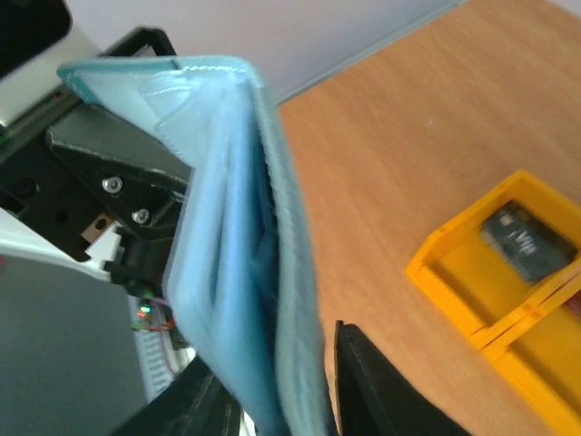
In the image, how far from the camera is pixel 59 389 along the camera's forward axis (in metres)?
0.537

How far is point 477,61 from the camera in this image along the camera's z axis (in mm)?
602

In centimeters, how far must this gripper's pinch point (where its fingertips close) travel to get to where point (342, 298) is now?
40.5

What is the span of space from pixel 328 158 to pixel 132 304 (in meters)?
0.396

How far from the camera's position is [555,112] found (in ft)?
1.709

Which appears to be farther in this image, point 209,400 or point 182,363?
point 182,363

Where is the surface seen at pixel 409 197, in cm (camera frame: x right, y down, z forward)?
(17.9, -2.6, 52.4)

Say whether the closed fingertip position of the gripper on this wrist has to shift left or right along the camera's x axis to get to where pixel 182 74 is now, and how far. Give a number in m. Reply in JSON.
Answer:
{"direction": "left", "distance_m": 0.027}

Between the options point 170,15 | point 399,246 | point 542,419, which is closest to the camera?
point 542,419

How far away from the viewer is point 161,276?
1.463 feet

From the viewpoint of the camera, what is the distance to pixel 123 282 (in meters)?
0.439

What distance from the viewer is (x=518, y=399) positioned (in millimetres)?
384

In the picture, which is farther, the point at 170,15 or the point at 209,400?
the point at 170,15

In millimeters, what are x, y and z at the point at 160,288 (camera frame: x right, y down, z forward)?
(-165, 94, 460)

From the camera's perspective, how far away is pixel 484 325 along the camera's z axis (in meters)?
0.385

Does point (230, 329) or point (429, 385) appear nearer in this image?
point (230, 329)

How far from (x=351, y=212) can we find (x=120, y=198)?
16.78 inches

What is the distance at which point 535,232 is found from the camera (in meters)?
0.420

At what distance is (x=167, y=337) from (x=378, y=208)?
0.365 meters

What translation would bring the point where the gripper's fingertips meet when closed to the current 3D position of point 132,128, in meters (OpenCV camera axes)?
(-0.054, -0.064, 0.027)

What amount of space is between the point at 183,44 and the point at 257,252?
61.5 centimetres

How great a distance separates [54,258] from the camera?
40.2 centimetres

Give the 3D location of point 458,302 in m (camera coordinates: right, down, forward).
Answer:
(0.194, 0.098, 0.403)

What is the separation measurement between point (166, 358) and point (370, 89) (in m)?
0.554

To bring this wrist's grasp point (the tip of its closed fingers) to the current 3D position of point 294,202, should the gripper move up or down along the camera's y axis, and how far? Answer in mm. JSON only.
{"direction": "up", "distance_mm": 36}

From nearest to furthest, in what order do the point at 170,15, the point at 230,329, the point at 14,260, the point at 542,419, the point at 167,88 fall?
the point at 230,329, the point at 167,88, the point at 542,419, the point at 170,15, the point at 14,260

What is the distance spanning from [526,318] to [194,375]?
388mm
